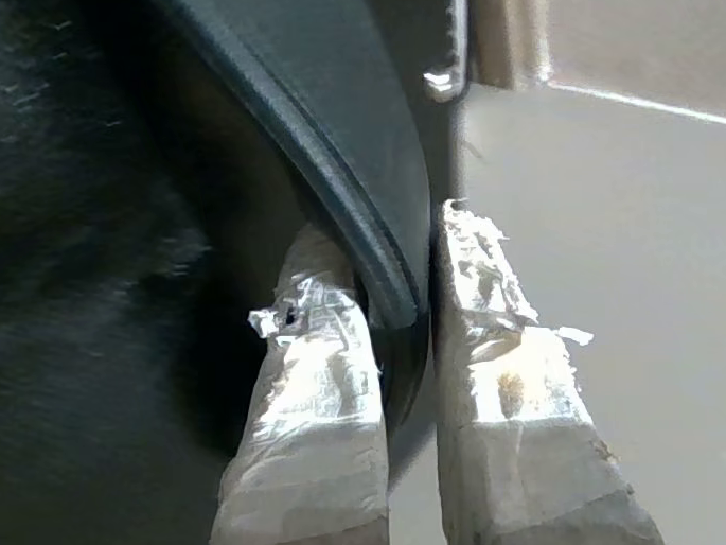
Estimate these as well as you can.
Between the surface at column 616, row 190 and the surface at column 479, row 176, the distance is eight centimetres.
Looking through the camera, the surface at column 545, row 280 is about thirty-eight centimetres away.
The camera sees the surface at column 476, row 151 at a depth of forty-three centimetres.
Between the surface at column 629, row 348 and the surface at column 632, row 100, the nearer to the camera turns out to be the surface at column 629, row 348.
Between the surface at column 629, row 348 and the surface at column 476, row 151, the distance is fifteen centimetres.
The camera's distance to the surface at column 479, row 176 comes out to forty-two centimetres.
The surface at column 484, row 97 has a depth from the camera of forty-five centimetres.
